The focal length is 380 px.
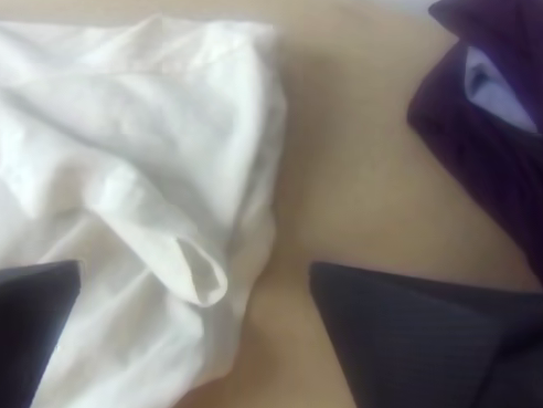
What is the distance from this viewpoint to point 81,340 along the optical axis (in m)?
0.150

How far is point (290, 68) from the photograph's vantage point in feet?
0.868

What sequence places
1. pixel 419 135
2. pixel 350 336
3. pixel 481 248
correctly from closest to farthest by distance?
pixel 350 336 → pixel 481 248 → pixel 419 135

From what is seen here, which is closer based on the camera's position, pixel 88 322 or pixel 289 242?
pixel 88 322

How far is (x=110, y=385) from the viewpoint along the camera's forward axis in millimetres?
145

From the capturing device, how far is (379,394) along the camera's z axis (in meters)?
0.080

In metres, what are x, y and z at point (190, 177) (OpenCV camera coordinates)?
(-0.042, -0.014, 0.193)

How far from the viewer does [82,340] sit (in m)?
0.150

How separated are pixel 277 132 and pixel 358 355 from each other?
15.5 cm

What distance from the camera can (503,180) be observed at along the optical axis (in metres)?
0.221

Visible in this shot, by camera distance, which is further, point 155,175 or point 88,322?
point 155,175

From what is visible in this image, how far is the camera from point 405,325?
7.1cm

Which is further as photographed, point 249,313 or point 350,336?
point 249,313

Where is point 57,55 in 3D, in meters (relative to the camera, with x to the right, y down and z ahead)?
(-0.154, -0.109, 0.232)

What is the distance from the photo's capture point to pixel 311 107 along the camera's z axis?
0.251 m

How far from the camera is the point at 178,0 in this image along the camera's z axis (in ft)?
0.922

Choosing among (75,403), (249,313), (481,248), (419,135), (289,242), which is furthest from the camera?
(419,135)

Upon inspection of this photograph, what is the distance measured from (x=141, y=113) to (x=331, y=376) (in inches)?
6.90

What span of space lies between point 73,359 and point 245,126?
0.147m

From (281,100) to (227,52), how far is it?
0.044 meters

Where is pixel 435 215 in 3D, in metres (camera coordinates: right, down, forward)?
(0.108, 0.009, 0.232)

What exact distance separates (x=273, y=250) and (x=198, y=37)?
140 millimetres

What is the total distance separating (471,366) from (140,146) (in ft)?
0.608
